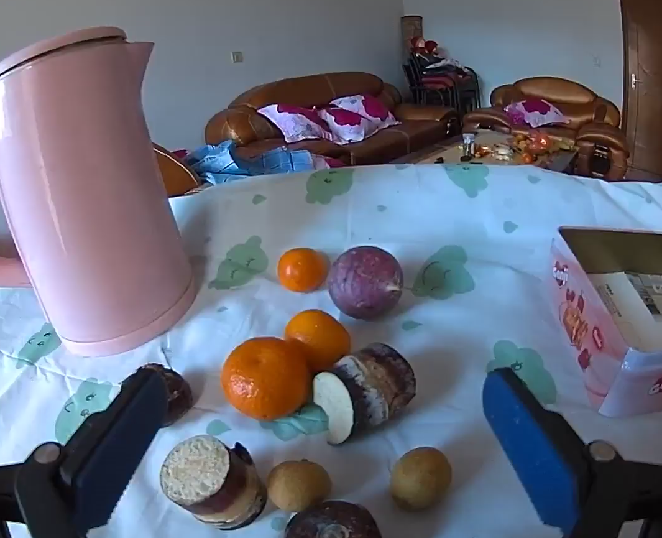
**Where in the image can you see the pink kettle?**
(80, 198)

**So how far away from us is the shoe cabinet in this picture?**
not in frame

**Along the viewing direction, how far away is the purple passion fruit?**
~0.245 m

